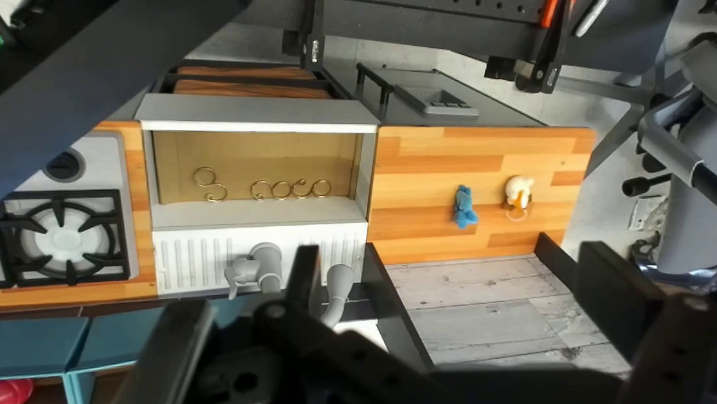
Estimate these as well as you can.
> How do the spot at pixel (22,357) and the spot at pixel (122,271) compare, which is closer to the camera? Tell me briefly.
The spot at pixel (22,357) is closer.
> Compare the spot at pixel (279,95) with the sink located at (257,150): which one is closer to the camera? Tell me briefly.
Looks like the sink located at (257,150).
